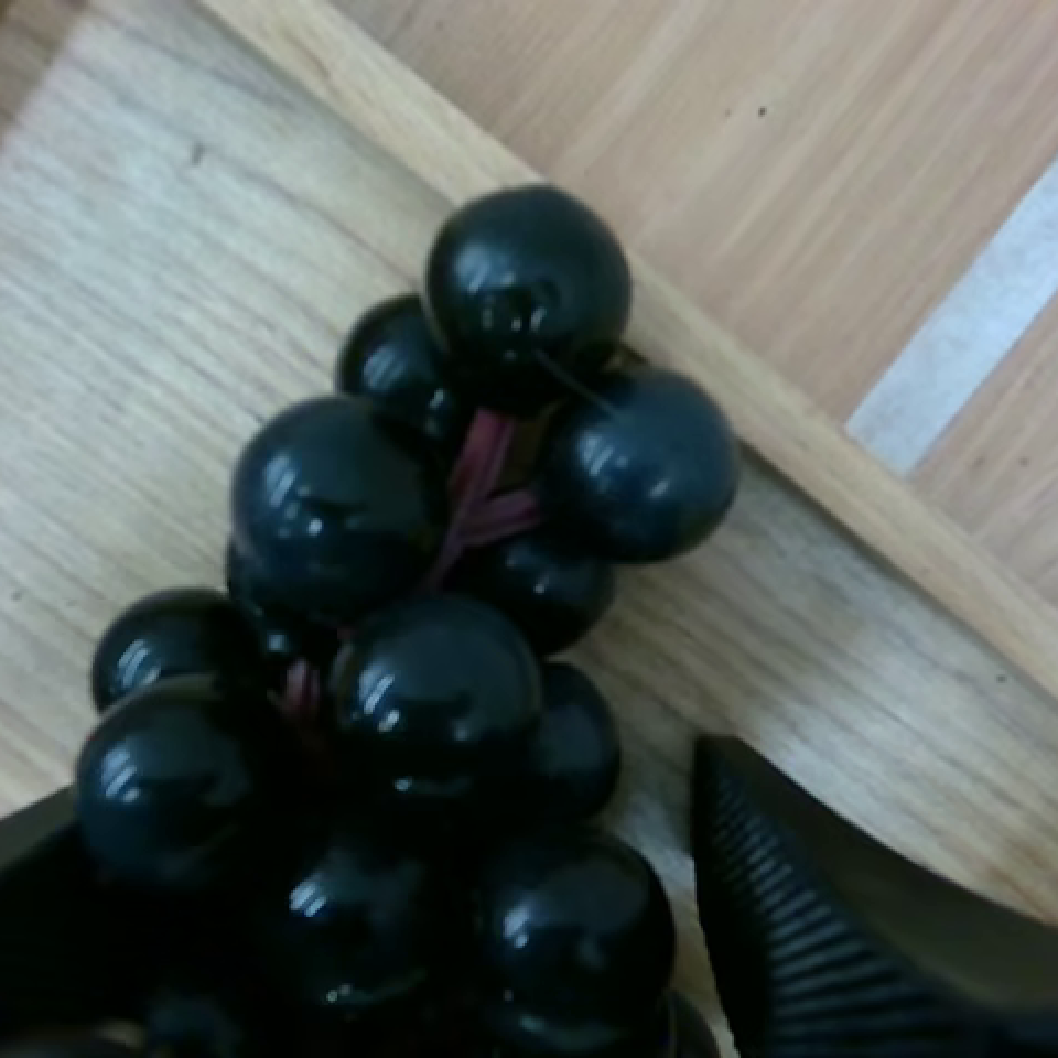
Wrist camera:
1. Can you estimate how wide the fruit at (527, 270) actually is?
0.7in
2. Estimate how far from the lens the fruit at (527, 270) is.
3.0in
